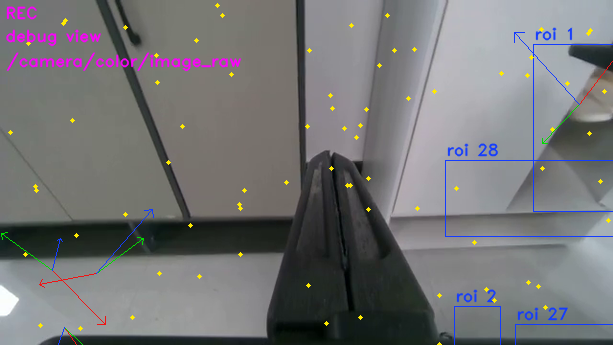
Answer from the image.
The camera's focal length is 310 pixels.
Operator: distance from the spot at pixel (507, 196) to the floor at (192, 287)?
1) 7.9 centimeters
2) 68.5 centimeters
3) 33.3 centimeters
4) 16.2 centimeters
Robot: 2
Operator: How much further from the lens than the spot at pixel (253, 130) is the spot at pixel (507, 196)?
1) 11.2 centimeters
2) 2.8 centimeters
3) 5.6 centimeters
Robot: 1
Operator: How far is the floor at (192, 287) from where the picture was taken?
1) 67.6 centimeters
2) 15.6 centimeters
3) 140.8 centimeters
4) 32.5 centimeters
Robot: 1
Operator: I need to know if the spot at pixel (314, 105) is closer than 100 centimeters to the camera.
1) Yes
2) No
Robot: 1
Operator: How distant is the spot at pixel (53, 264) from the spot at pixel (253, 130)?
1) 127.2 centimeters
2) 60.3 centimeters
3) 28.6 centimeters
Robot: 2
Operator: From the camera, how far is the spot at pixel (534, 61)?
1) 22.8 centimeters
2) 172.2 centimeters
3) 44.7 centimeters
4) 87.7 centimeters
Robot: 3
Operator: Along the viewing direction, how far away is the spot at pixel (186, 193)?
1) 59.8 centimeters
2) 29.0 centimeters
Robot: 1
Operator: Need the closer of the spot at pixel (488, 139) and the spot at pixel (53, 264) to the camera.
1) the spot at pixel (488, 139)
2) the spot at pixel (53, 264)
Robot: 1
